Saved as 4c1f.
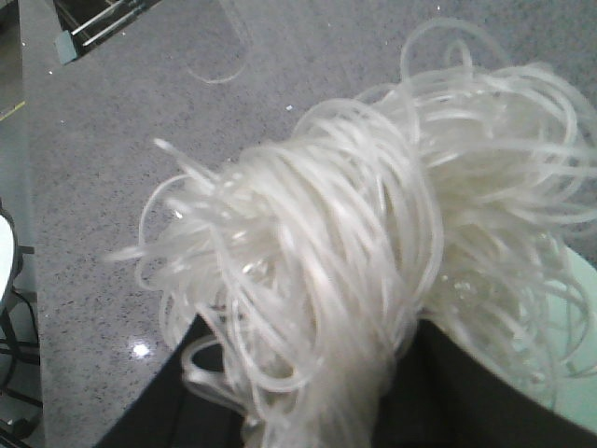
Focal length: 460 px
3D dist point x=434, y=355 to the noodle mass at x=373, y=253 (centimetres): 2
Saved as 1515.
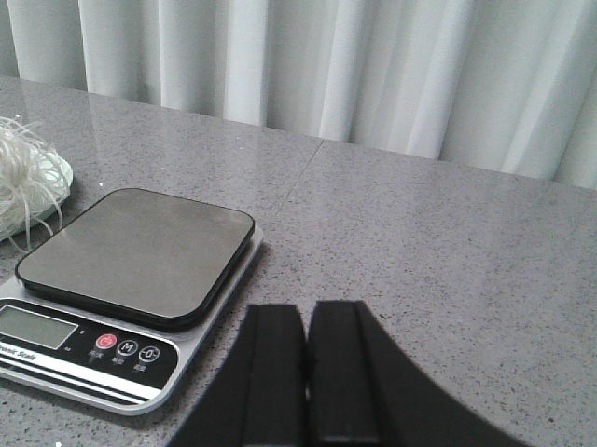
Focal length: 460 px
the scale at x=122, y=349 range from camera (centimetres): 28
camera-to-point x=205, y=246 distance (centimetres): 36
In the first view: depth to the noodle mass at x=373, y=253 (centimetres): 9
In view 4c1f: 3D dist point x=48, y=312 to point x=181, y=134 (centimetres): 25
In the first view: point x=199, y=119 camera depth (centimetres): 57
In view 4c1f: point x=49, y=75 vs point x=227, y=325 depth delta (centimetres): 80
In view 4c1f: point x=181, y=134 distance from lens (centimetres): 56
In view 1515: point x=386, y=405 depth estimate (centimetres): 8
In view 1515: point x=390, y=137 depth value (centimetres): 69
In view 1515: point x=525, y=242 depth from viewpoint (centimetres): 49
